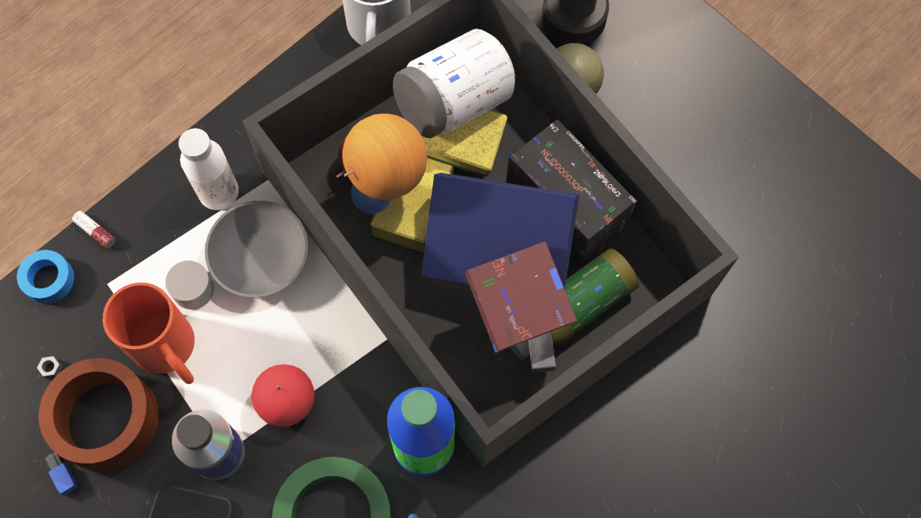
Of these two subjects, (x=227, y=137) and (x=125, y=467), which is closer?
(x=125, y=467)

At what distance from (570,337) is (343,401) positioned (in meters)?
0.239

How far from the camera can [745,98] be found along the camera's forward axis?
1.250 meters

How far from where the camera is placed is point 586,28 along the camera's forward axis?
124.0 centimetres

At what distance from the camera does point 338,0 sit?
228.7 cm

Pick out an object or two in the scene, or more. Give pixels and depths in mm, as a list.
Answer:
- block (542, 353): 1088 mm

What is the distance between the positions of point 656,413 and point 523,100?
37.5cm

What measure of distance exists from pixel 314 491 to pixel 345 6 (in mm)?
521

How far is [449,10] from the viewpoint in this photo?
1.168 m

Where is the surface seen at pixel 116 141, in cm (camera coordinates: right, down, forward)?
(-66.9, -22.9, 217.5)

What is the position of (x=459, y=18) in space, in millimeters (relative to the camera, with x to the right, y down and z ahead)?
(-1, -258, 1197)

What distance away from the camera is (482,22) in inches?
48.55

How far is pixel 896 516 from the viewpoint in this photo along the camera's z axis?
109.5cm

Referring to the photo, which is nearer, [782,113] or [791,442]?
[791,442]

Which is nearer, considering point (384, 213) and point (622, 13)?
point (384, 213)

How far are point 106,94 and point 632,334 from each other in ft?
4.959

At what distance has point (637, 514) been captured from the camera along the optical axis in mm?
1094

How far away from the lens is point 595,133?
114.7 centimetres
